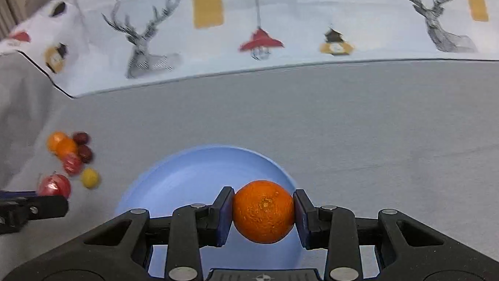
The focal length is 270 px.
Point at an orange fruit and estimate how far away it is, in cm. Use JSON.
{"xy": [263, 213], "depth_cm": 11.7}
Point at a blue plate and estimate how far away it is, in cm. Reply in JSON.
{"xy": [194, 175], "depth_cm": 31.0}
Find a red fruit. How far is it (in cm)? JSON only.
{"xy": [72, 163], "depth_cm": 32.4}
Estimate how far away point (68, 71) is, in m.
0.487
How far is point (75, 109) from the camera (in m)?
0.451
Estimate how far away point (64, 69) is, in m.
0.475
